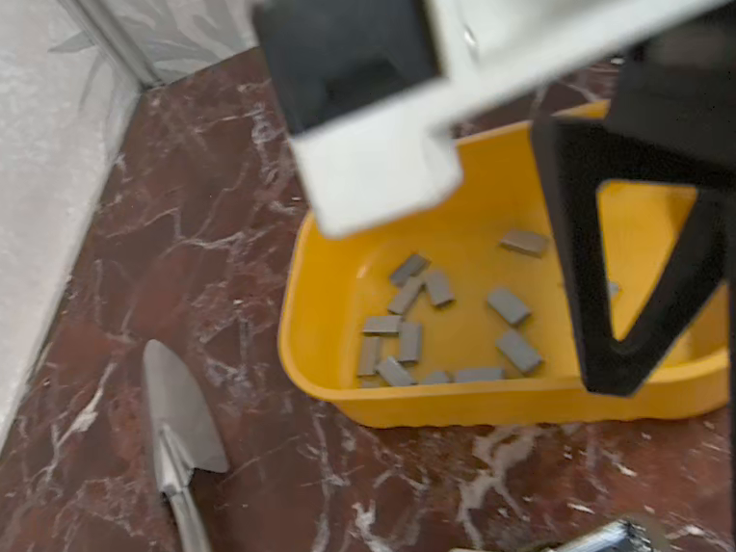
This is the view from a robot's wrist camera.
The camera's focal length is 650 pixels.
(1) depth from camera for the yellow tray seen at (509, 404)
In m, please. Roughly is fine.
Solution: It's roughly 0.34 m from the lens.
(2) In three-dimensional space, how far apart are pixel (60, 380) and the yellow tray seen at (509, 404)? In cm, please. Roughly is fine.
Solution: 42 cm
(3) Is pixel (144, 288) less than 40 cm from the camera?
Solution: no
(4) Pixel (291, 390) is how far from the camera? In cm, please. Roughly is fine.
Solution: Roughly 45 cm from the viewpoint.
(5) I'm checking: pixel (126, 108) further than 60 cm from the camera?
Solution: yes
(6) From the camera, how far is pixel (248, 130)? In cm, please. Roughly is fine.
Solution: Its depth is about 66 cm.
